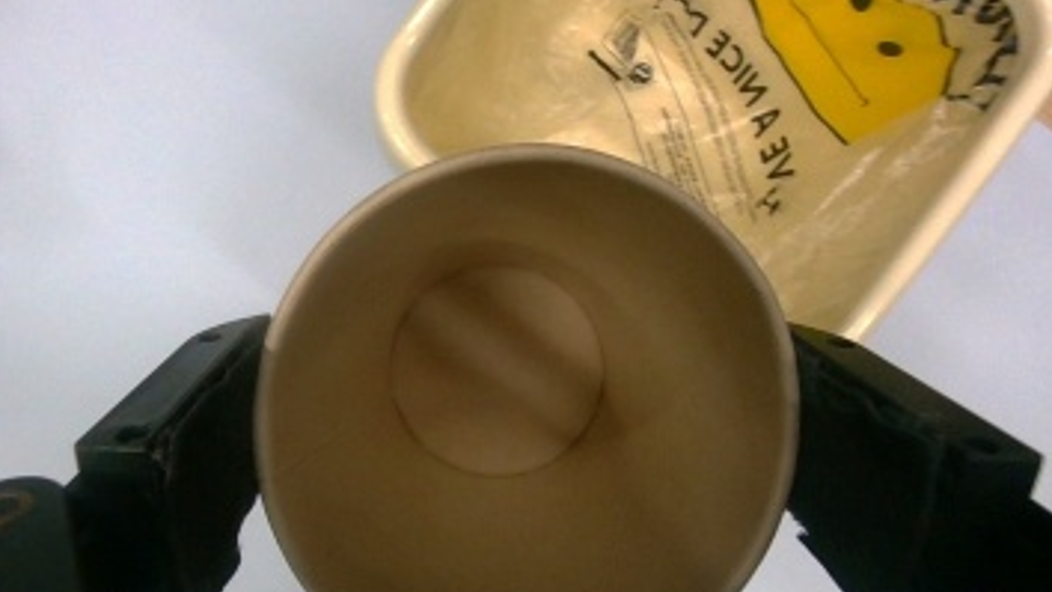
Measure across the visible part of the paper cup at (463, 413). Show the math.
Real size ≈ 6.8 cm
Edges: (260, 413), (794, 413)
Apparent size = 794 − 260 = 534 px
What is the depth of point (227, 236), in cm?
32.4
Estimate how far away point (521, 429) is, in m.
0.161
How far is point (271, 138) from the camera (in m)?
0.325
